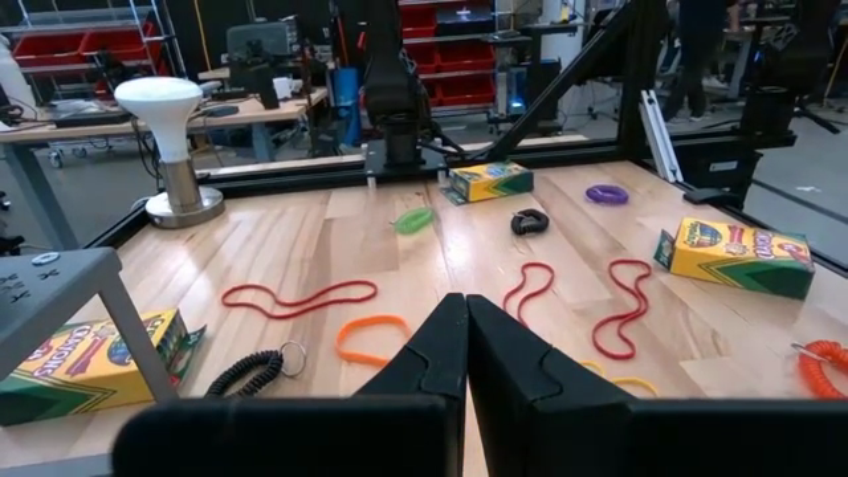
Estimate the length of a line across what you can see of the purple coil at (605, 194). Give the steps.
Physical size: about 5.1 cm
Opposite edges: (586, 192), (628, 197)
Size in the image = sqrt((628 - 586)^2 + (197 - 192)^2) = 42 px
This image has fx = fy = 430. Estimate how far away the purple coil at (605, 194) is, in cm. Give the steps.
Distance from the camera = focal length * physical size / size in the image = 430 * 5.1 / 42 = 52.2 cm
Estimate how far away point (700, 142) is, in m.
0.678
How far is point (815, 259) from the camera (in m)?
0.394
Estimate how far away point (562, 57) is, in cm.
360.9
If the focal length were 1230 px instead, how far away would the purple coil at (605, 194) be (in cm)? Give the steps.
Distance from the camera = focal length * physical size / size in the image = 1230 * 5.1 / 42 = 149.4 cm
